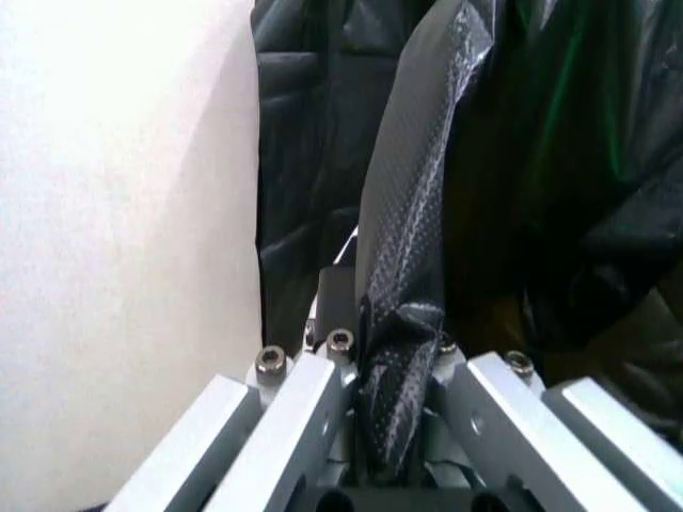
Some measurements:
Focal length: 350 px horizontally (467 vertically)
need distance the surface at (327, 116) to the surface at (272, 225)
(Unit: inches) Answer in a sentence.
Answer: A straight line from the surface at (327, 116) to the surface at (272, 225) would be 4 inches long.
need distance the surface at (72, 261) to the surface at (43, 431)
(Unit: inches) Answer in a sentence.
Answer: A straight line from the surface at (72, 261) to the surface at (43, 431) would be 6 inches long.
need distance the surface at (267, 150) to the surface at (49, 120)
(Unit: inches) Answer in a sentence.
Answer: A straight line from the surface at (267, 150) to the surface at (49, 120) would be 7 inches long.
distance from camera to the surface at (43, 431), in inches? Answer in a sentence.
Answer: Seen from the camera, the surface at (43, 431) lies at a depth of 14 inches.
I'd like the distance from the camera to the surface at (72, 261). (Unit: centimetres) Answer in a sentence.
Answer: The surface at (72, 261) appears at a camera distance of 33 centimetres.
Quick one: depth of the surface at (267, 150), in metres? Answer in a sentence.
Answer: The camera sees the surface at (267, 150) at a depth of 0.28 metres.
